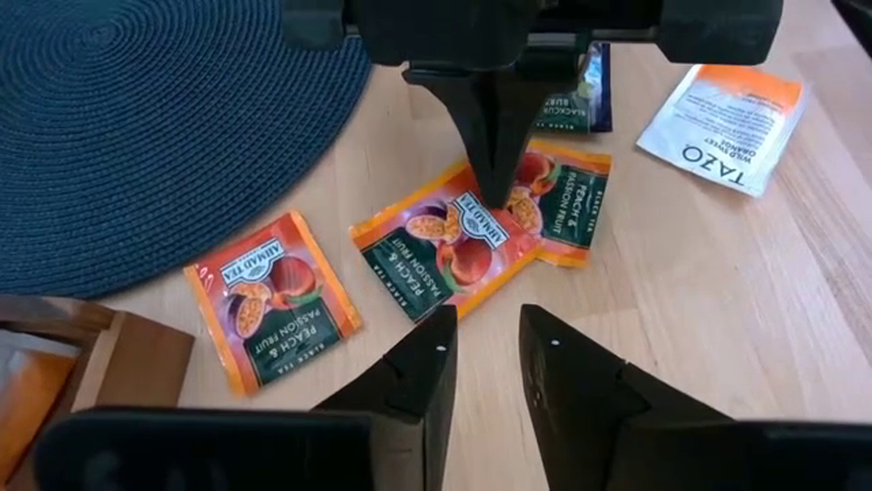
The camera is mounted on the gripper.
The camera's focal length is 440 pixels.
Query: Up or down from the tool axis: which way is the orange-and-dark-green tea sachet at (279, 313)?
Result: down
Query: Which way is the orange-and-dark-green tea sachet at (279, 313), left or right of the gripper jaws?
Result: left
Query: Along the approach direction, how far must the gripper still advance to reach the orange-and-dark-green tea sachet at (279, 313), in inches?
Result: 4
